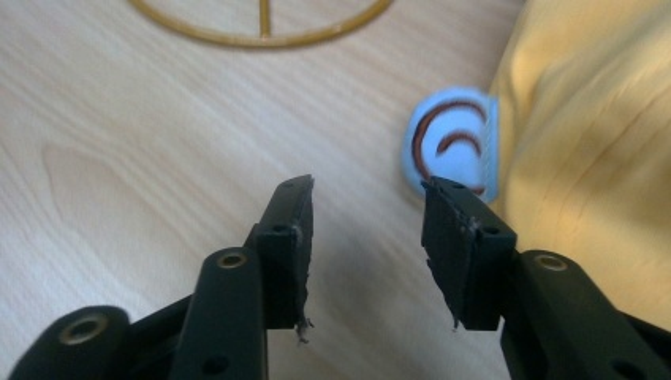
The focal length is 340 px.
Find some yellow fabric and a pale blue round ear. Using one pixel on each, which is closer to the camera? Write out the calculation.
Yellow fabric: at (581, 87), depth ≈ 9.4 cm
Pale blue round ear: at (450, 140), depth ≈ 12.3 cm
Depths: 9.4 < 12.3
Closer: yellow fabric
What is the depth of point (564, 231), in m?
0.105
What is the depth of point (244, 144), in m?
0.138
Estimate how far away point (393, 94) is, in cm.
15.5
